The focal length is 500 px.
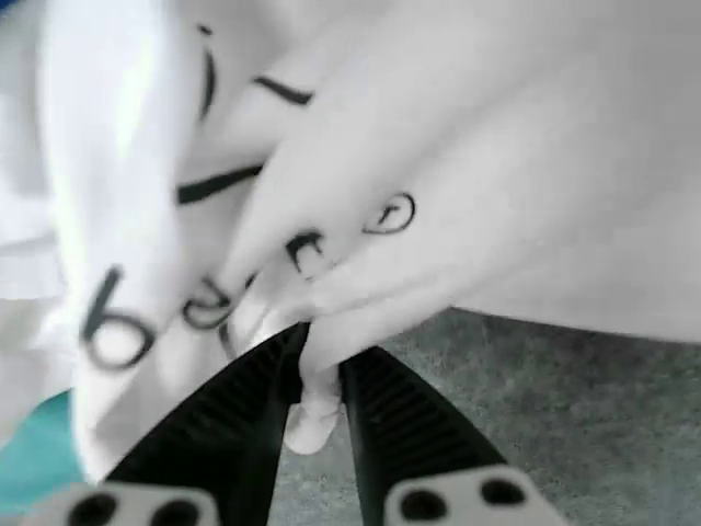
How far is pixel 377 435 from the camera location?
3.94 inches

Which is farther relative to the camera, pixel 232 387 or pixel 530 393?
pixel 530 393

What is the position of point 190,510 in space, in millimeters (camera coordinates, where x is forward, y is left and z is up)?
(78, 23, -40)

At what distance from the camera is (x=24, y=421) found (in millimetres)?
180

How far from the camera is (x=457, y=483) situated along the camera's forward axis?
0.081 meters

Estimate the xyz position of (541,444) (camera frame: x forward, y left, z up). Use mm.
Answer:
(207, -84, -78)

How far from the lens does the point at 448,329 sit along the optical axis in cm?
17.0

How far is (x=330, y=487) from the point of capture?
0.219m

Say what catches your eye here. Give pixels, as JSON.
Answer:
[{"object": "white shirt", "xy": [438, 164]}]

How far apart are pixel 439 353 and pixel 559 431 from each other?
0.070 meters

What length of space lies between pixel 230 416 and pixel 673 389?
177mm

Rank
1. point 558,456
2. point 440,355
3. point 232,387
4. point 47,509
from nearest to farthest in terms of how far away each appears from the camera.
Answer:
point 47,509, point 232,387, point 440,355, point 558,456

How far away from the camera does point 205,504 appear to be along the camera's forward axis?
3.02 inches

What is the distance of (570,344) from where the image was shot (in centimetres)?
17.7

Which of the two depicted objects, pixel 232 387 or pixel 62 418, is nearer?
pixel 232 387

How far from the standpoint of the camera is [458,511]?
76mm

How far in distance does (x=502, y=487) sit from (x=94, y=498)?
65 mm

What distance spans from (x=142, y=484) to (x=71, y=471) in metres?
0.140
